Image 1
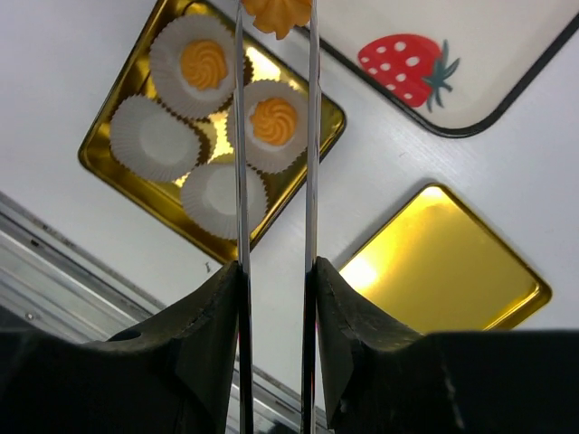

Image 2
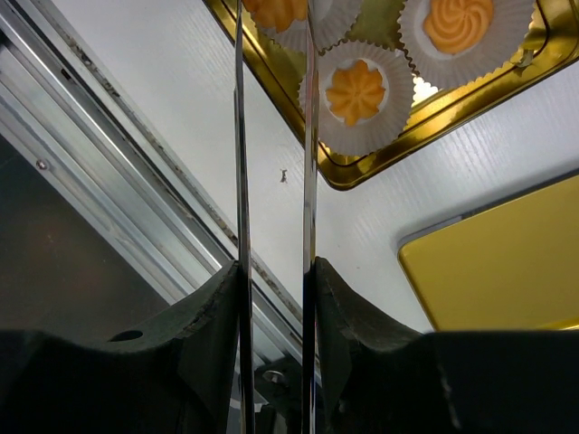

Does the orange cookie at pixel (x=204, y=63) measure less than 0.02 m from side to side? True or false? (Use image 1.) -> false
